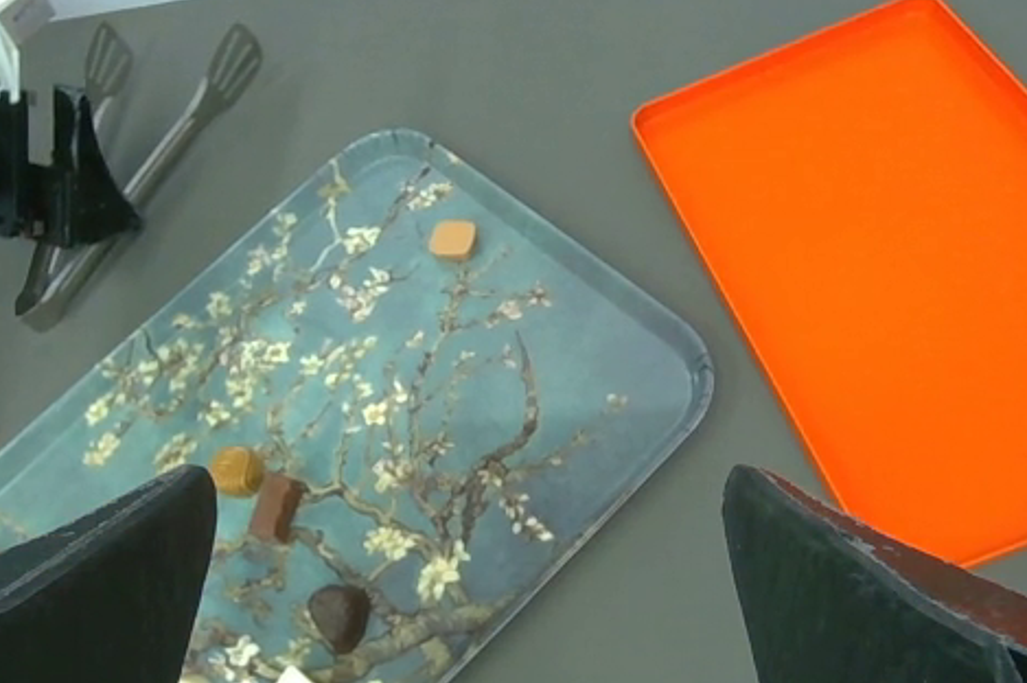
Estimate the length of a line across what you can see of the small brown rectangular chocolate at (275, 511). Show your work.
True size ≈ 3.6 cm
Endpoints: (268, 541), (285, 476)
Size in pixels = √((285 - 268)² + (541 - 476)²) = 67 px
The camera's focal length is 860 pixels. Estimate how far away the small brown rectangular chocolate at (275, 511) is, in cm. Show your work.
Depth = focal length · true size / size in pixels = 860 · 3.6 / 67 = 46.2 cm
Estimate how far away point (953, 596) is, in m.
0.089
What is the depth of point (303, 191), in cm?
57.7
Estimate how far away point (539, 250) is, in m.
0.518
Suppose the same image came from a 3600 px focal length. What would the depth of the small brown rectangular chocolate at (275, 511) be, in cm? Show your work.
Depth = focal length · true size / size in pixels = 3600 · 3.6 / 67 = 193.4 cm
